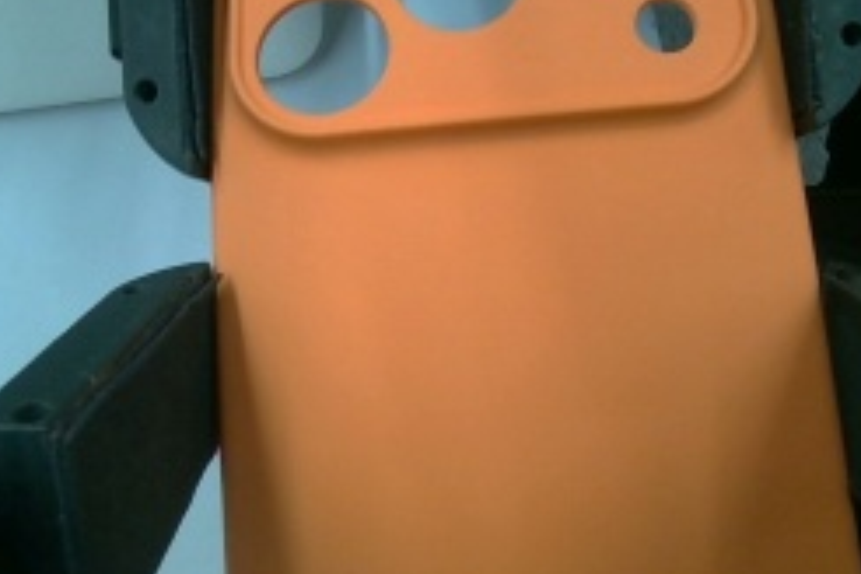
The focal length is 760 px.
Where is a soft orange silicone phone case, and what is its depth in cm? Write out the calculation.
Location: (537, 491)
Endpoints: (227, 276), (811, 254)
Span in the image = sqrt((811 - 227)^2 + (276 - 254)^2) = 584 px
Physical span: about 7.5 cm
Distance = focal length * physical span / span in the image = 760 * 7.5 / 584 = 9.8 cm
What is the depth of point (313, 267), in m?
0.098
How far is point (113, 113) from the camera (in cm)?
27.5
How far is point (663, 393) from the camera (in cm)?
9.3
